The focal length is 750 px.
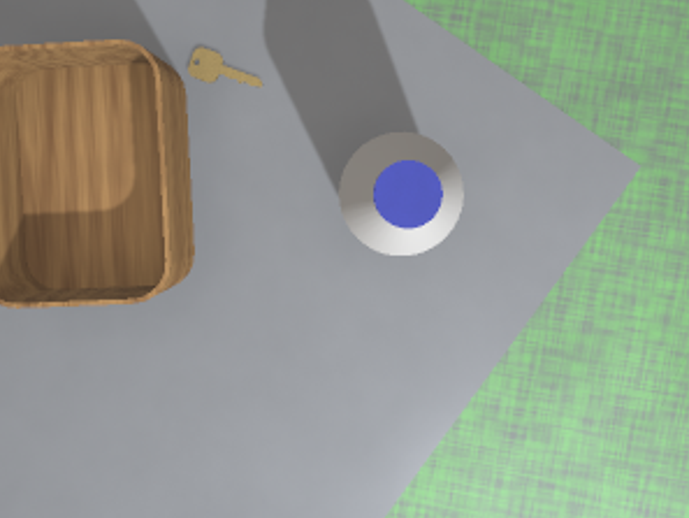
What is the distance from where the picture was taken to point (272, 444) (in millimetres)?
505

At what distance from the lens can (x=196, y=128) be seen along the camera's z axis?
0.49 m

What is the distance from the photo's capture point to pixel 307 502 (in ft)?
1.67

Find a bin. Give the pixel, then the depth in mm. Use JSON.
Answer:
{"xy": [77, 173], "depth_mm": 488}

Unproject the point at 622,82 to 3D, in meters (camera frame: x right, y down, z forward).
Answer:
(0.178, -0.113, 0.482)

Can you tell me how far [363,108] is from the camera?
0.48 m

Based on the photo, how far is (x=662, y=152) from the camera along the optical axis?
1.593ft

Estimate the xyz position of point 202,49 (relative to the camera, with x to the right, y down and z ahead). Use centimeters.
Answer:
(-9.2, -13.6, 48.0)

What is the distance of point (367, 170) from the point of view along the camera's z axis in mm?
357

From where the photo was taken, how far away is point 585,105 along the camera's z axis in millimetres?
484

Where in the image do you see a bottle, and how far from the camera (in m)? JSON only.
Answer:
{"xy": [400, 193], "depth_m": 0.328}

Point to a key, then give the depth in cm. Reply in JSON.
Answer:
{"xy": [216, 68], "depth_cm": 48.1}

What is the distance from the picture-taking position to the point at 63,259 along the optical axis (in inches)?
19.40
